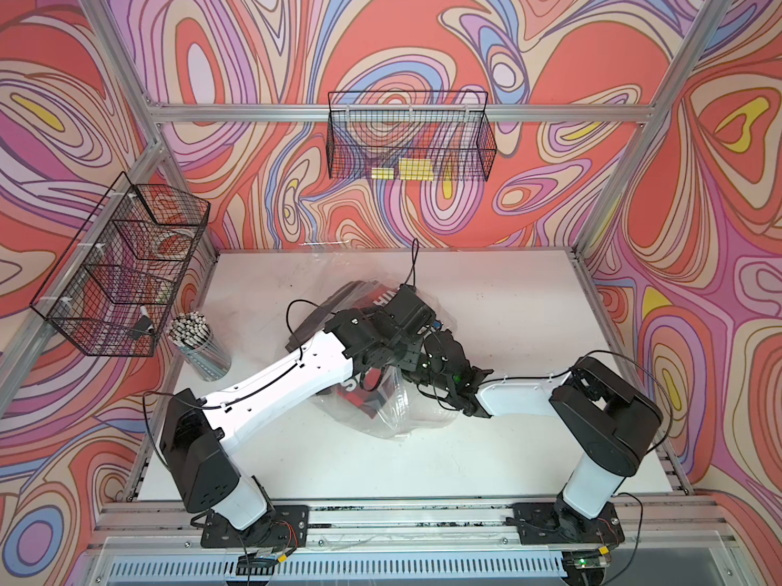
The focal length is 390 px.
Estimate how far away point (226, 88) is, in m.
0.89
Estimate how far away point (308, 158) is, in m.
1.03
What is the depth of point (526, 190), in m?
1.12
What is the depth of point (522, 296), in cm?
111.9
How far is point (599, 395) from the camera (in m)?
0.54
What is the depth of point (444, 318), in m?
0.93
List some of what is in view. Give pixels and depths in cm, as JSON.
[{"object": "aluminium frame rail front", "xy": [375, 543], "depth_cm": 73.9}, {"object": "yellow sticky note pads", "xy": [407, 171], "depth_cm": 84.7}]
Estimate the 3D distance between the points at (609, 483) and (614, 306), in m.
0.70
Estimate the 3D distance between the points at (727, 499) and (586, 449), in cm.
50.8
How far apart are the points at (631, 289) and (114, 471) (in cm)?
129.3
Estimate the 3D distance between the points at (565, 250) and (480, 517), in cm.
85.8
